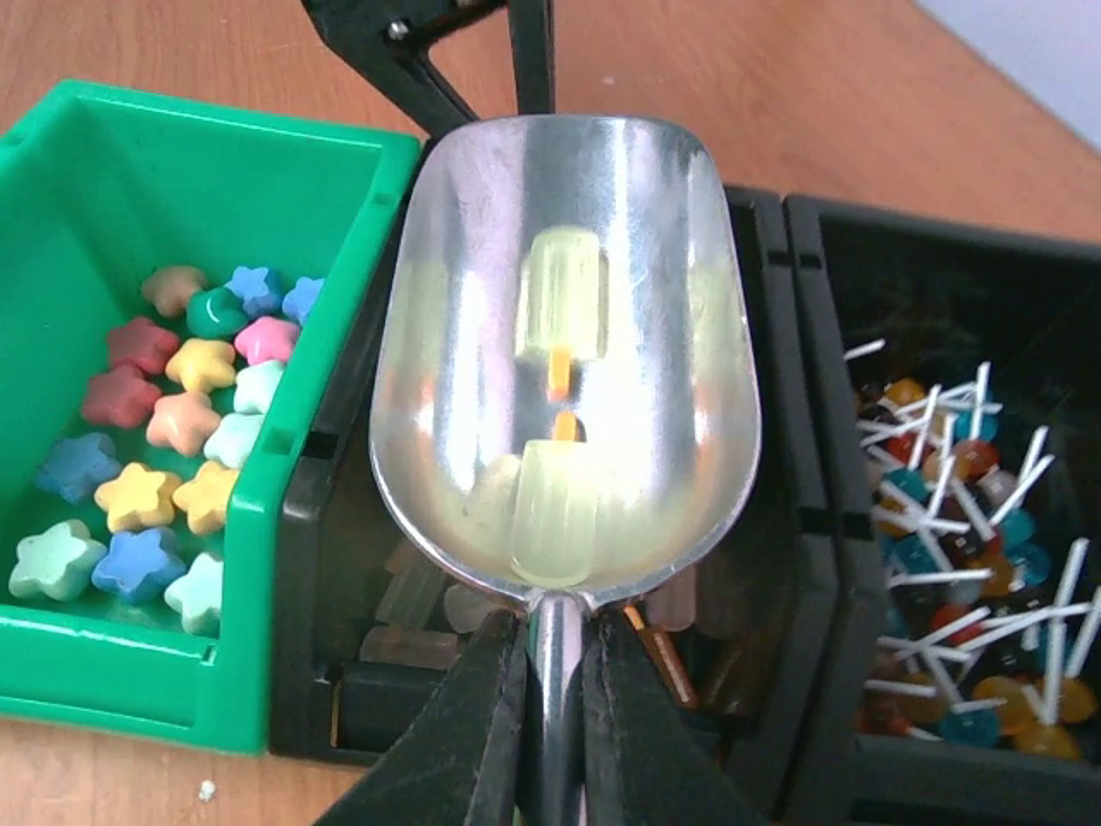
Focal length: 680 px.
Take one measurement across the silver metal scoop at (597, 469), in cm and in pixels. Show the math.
Real size: about 5.3 cm
Edges: (374, 469), (756, 469)
Size in the image = 756 - 374 = 382 px
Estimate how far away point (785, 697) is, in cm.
14.7
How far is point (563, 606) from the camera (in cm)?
8.0
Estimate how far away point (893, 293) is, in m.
0.241
